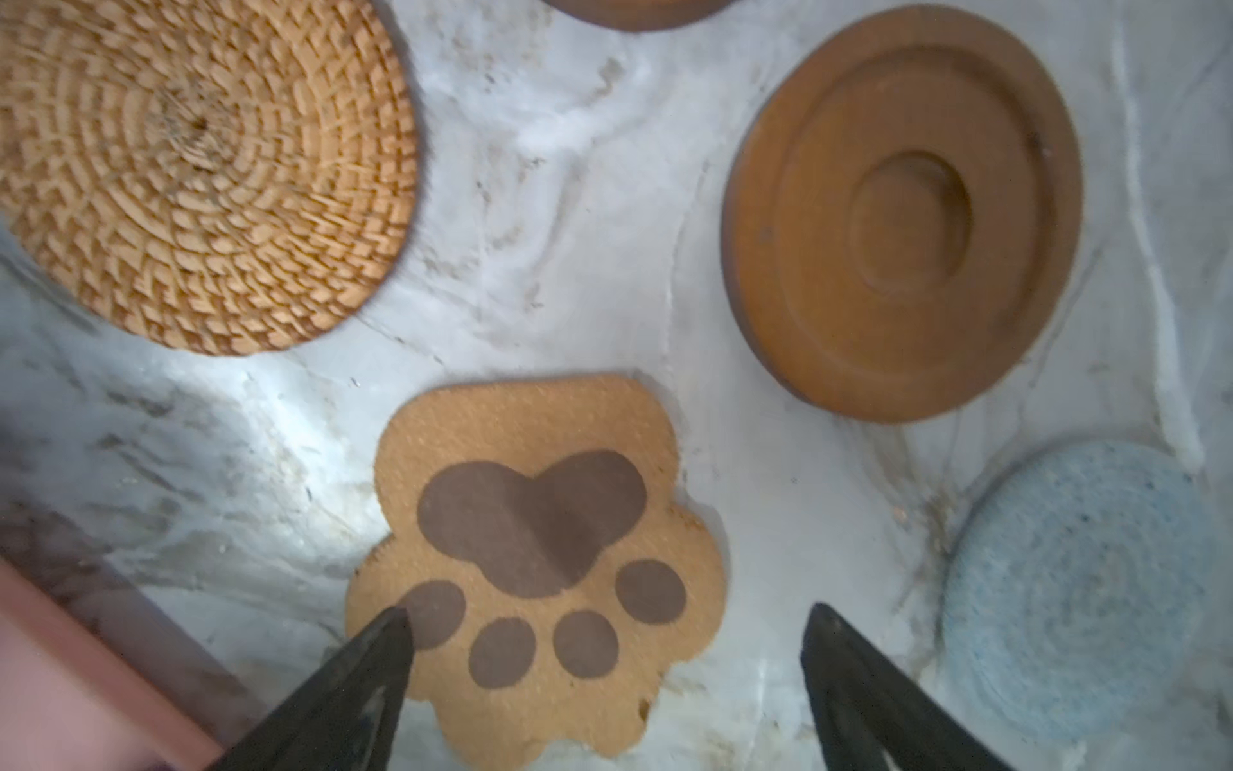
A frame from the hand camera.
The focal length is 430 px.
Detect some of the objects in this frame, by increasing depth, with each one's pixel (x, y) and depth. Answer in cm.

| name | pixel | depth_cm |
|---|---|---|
| woven rattan coaster | [210, 177] | 11.2 |
| brown wooden coaster | [902, 214] | 12.9 |
| brown wooden coaster | [548, 573] | 13.4 |
| light blue round coaster | [1075, 592] | 15.3 |

